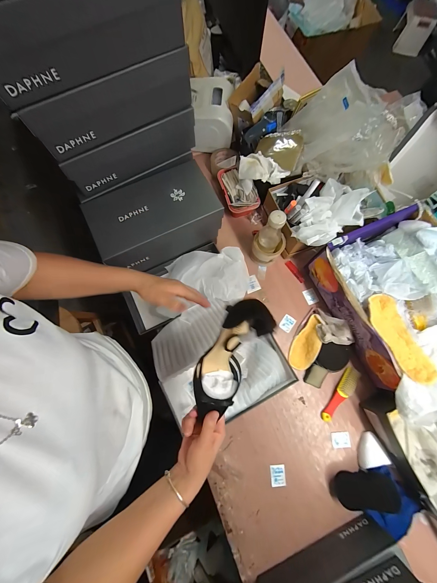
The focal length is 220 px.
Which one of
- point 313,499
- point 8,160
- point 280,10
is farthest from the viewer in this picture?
point 8,160

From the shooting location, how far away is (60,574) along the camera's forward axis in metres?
0.277

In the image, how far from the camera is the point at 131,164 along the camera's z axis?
497mm

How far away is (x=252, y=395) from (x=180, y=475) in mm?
218

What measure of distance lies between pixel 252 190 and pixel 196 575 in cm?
132.8

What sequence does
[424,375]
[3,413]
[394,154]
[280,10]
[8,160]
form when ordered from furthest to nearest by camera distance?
[8,160], [280,10], [394,154], [424,375], [3,413]

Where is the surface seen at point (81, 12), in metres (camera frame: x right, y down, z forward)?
(-0.171, -0.348, 0.275)

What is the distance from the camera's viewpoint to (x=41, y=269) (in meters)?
0.359

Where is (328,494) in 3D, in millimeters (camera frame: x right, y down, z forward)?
(270, 498, 539)

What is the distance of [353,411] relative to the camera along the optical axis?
1.912ft

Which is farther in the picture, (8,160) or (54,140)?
(8,160)

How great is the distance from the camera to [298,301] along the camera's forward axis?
2.197 ft

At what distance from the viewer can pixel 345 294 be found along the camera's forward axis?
0.523 m

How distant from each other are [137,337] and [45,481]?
1056 millimetres

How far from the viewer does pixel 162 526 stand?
31.8cm

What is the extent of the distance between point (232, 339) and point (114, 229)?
370 mm

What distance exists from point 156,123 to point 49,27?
19.6cm

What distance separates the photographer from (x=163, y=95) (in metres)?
0.407

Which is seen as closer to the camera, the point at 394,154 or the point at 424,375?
the point at 424,375

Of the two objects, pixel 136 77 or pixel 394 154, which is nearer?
pixel 136 77

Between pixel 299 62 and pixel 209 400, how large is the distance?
1203 millimetres

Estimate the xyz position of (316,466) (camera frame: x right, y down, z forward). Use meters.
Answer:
(0.247, 0.439, 0.553)

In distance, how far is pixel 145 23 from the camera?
0.322 metres
